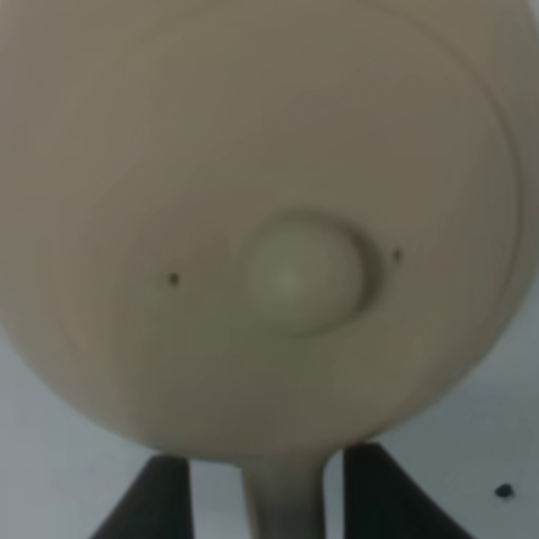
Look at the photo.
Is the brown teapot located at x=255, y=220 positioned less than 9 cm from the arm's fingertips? Yes
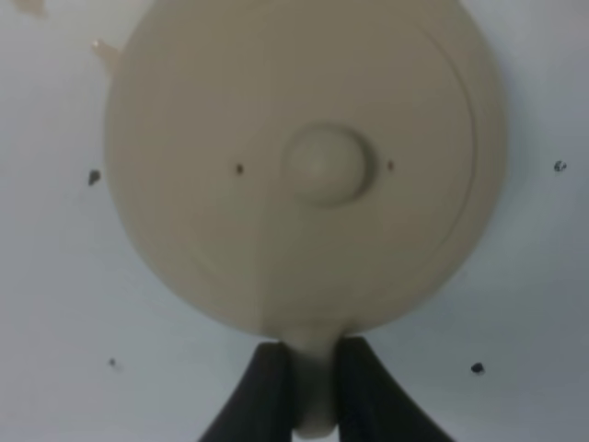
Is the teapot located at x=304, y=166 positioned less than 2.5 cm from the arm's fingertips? No
